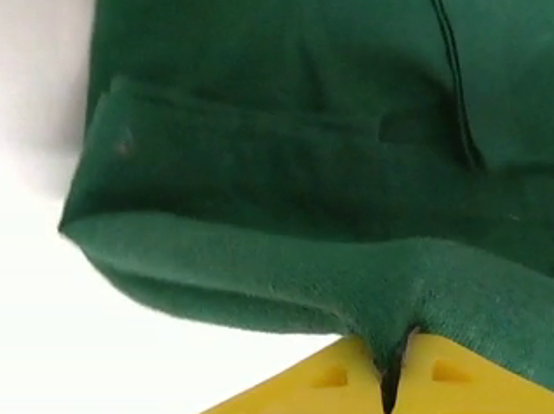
Q1. how far away is the spot at pixel 175,162 from the camera in this shot
Report lengths in m. Tell me briefly.
A1. Around 0.209 m.

Q2. Is the spot at pixel 54,143 nearer the camera than the spot at pixel 422,115 is? Write 1 for yes and 0 for no.
A2. 1

Q3. Estimate the camera's range to the spot at pixel 305,6. Report lengths in m. Answer in a sentence.
A3. Its depth is about 0.219 m.

Q4. How far back from the lens is the spot at pixel 297,225? Report lengths in m. Answer in a sentence.
A4. I'd say 0.225 m.

Q5. I want to know how far the spot at pixel 262,42 is from the camera. Report lengths in m. Tell me briefly.
A5. Depth: 0.217 m.

Q6. I want to know how far the spot at pixel 133,152 is from the camera. Report lengths in m. Tell me briefly.
A6. Roughly 0.202 m.

Q7. Estimate the distance that separates the spot at pixel 297,225 and the spot at pixel 54,143. Report lengths in m. Tell me briefly.
A7. About 0.076 m apart.

